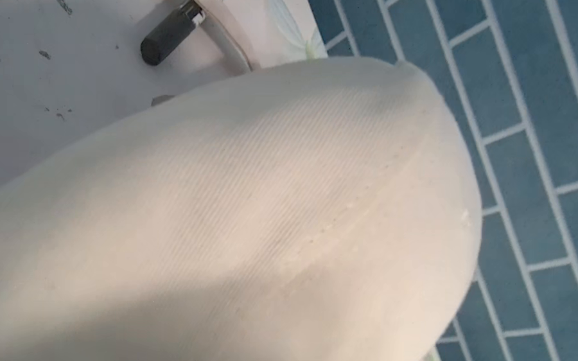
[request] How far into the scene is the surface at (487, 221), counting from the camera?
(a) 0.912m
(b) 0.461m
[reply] b
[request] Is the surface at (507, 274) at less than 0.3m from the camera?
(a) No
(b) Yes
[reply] a
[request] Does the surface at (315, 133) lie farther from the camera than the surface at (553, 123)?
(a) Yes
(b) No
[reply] b
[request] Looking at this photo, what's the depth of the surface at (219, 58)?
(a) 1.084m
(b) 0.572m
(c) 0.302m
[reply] c
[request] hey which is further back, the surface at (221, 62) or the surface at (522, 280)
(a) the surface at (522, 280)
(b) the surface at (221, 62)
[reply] a
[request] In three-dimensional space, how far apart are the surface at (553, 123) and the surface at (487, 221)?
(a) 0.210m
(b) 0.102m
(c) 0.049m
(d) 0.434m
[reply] b
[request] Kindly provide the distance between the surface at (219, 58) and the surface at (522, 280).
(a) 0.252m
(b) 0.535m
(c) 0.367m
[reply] c
